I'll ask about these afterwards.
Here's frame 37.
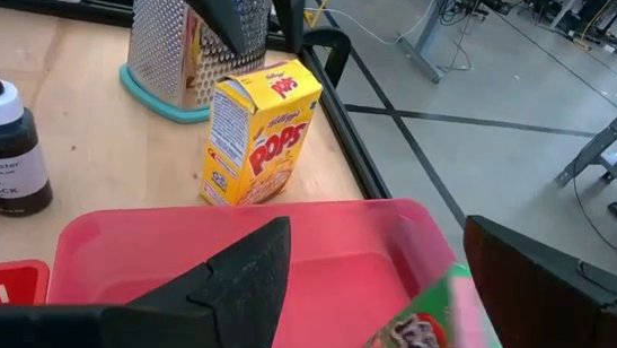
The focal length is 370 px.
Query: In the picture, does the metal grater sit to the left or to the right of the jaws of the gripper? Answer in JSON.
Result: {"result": "left"}
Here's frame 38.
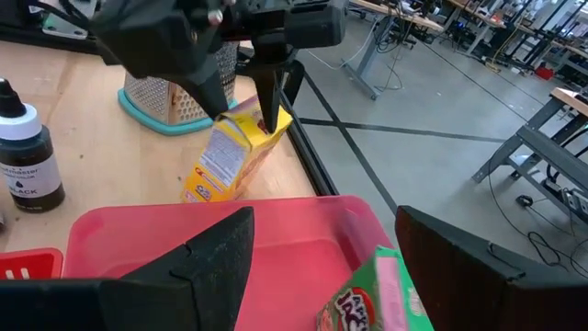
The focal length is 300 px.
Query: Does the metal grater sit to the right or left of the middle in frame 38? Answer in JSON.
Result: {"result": "left"}
